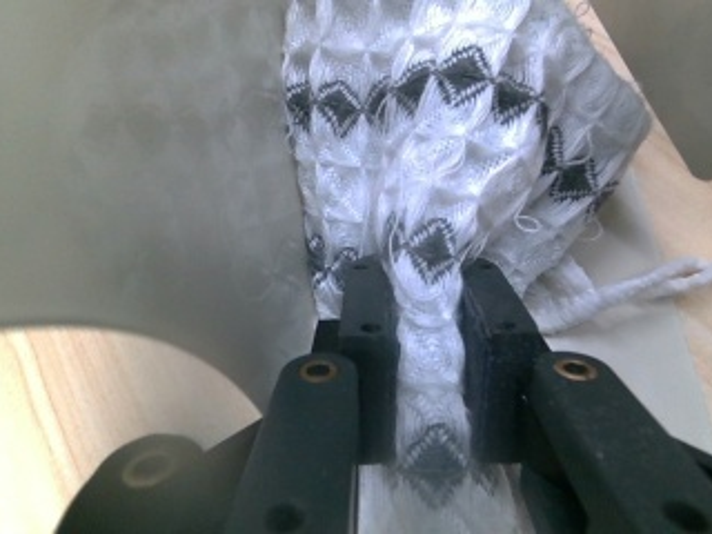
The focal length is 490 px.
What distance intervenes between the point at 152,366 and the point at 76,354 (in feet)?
0.09

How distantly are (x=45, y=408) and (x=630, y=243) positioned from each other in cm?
16.9

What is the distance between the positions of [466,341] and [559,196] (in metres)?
0.04

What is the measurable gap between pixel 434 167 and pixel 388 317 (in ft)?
0.09

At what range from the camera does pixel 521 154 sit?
0.285ft

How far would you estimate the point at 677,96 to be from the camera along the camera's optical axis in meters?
0.10

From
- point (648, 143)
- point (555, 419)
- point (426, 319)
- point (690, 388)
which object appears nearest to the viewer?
point (555, 419)

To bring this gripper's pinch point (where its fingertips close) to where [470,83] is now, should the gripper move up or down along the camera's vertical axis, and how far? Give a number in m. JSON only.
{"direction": "up", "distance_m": 0.040}

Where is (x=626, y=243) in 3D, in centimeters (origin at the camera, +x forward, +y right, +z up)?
(12.6, 7.2, 0.6)

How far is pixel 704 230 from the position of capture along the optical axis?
0.12 m

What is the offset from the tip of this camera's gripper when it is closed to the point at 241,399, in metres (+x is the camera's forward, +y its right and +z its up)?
(0.010, -0.042, -0.027)

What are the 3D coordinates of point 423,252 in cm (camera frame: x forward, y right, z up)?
(8.8, 1.2, 0.3)

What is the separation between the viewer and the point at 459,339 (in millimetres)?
84

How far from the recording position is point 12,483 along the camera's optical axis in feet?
0.43

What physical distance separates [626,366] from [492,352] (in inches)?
2.32

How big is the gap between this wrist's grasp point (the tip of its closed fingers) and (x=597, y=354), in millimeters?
47

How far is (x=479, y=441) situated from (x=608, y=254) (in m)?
0.07

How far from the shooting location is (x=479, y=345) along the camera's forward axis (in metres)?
0.08

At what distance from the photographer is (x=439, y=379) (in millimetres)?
81

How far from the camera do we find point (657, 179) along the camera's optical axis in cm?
13.3

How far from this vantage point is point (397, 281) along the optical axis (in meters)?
0.09

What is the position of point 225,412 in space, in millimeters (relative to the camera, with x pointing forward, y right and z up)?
(122, -32, -36)

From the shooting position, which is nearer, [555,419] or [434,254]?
[555,419]

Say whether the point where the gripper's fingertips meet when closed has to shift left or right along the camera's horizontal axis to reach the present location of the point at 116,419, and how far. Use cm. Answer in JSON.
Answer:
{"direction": "left", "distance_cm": 7.9}

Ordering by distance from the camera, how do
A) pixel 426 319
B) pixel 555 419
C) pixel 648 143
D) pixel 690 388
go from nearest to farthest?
1. pixel 555 419
2. pixel 426 319
3. pixel 690 388
4. pixel 648 143

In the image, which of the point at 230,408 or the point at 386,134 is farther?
the point at 230,408

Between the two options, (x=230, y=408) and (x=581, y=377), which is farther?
(x=230, y=408)
